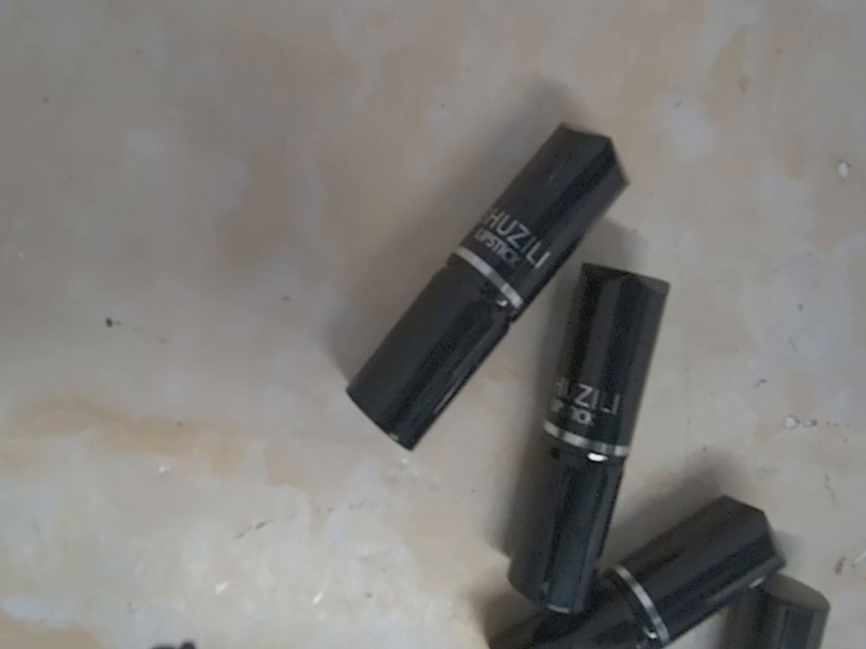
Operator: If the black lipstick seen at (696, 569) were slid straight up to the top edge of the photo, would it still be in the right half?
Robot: Yes
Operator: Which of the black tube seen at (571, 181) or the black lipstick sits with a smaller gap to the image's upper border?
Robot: The black tube
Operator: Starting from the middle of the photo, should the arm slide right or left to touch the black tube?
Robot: Right
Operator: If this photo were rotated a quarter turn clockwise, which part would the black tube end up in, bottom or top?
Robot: Bottom
